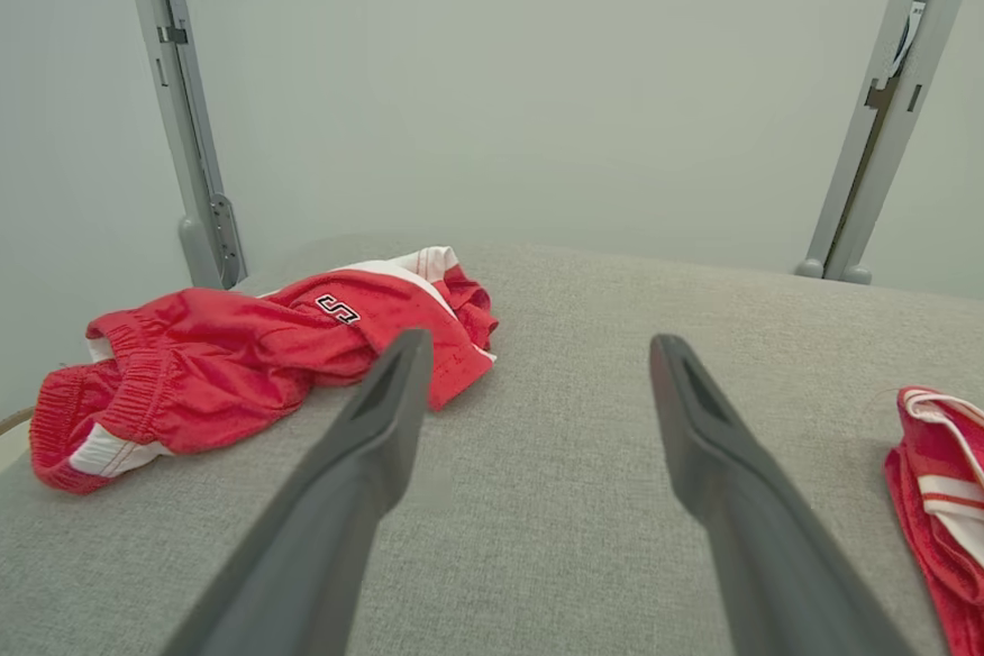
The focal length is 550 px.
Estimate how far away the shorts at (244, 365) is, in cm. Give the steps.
Real size ~ 24.2 cm
Edge pixels: (34, 415), (489, 307)
Size in the image = sqrt((489 - 34)**2 + (415 - 307)**2) = 468 px
Distance = focal length * real size / size in the image = 550 * 24.2 / 468 = 28.4 cm
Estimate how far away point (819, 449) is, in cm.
28.2
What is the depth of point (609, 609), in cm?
21.2
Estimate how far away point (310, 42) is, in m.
0.790
